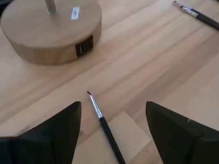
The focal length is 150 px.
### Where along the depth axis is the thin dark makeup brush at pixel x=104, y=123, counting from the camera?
15.6 centimetres

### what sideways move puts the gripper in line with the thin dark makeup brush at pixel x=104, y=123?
0.6 centimetres left

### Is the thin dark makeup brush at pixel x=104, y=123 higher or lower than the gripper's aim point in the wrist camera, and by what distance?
3.7 centimetres down

